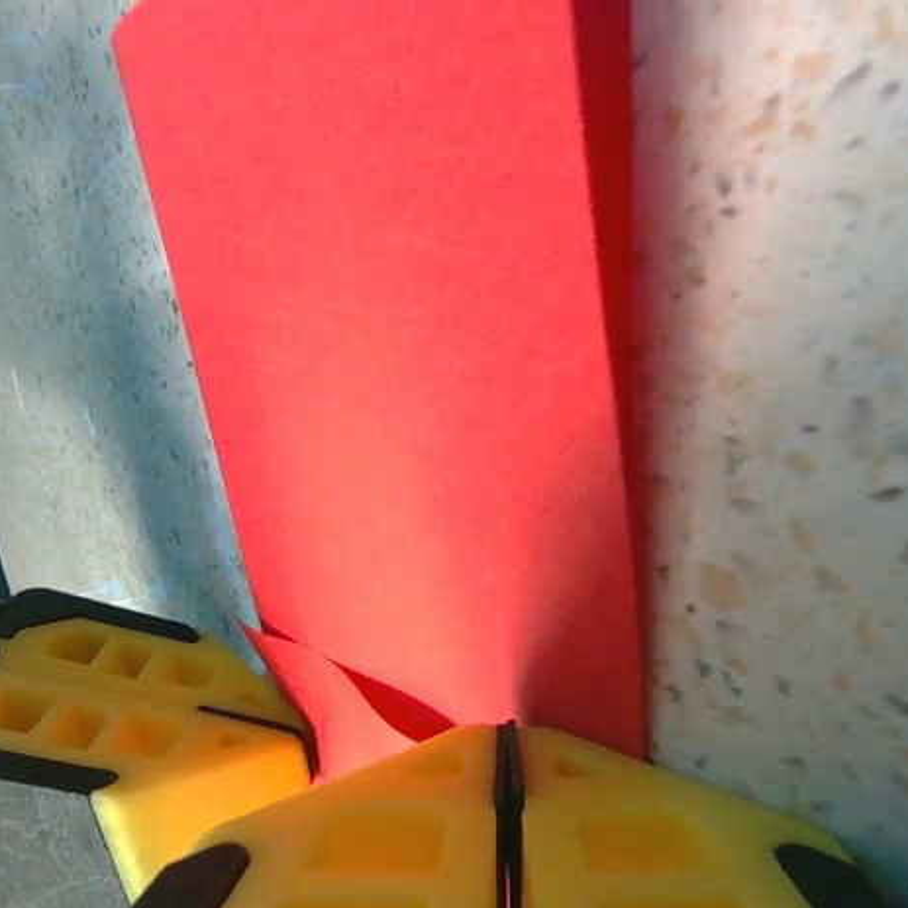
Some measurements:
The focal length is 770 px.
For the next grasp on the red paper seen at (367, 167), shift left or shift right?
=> Looks like left.
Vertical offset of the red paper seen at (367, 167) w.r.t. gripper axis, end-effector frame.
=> Target offset 6.6 cm up.
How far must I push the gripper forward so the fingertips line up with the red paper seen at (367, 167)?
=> Approximately 2.3 cm.
